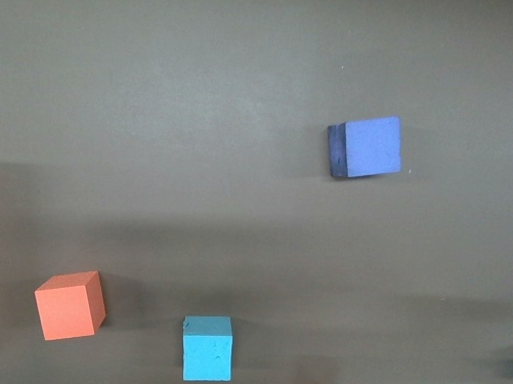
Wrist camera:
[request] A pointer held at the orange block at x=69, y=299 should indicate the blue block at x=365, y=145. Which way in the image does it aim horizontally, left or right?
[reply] right
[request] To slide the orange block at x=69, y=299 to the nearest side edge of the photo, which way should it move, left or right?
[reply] left
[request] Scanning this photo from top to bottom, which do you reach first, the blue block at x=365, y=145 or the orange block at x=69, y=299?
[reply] the blue block
